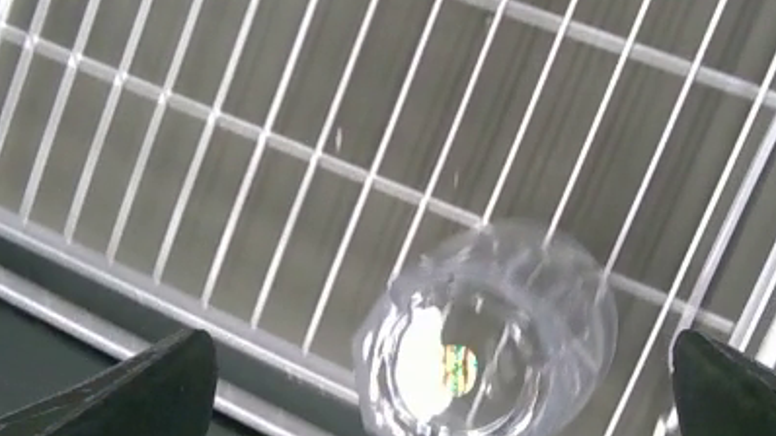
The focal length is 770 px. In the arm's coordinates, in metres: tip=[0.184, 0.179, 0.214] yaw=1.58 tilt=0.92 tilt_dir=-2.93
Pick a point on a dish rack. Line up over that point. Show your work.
Dish rack: at (256, 32)
Spot straight below the gripper: (510, 316)
Gap right in the picture ≈ -0.149 m
Gap up in the picture ≈ 0.127 m
Picture right, in the arm's axes = (cos(yaw), sin(yaw)) = (cos(1.58), sin(1.58)) = (-0.009, 1.000)
Picture up, in the arm's axes = (-sin(yaw), cos(yaw)) = (-1.000, -0.009)
Move = gap right × picture right + gap up × picture up = -0.149 × (-0.009, 1.000) + 0.127 × (-1.000, -0.009) = (-0.126, -0.150) m
Target = tip + move = (0.184, 0.179) + (-0.126, -0.150) = (0.058, 0.029) m
Length of the move = √((-0.126)² + (-0.150)²) = 0.196 m
Lined up to begin with (within 0.02 m)? 0.196 ≥ 0.02, so no
